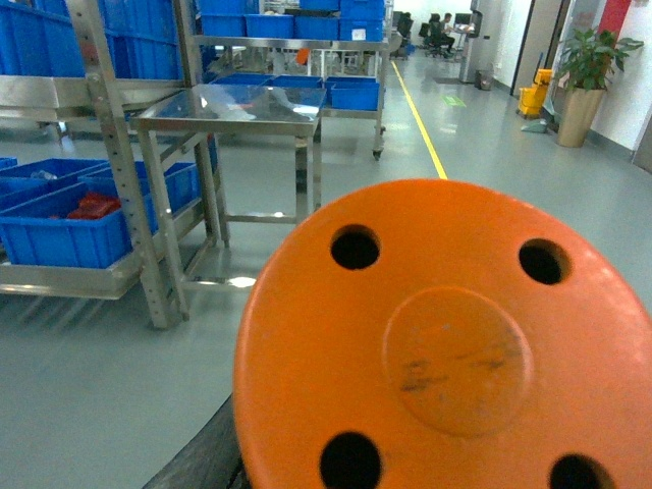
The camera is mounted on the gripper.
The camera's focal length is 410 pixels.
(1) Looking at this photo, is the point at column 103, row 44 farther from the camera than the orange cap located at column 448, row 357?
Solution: yep
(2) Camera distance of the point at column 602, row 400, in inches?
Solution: 2.5 inches
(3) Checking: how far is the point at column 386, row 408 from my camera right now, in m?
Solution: 0.065 metres
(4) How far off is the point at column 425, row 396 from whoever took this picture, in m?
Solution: 0.066 metres
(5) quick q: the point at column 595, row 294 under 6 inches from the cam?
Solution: yep
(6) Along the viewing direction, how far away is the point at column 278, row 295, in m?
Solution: 0.073 metres
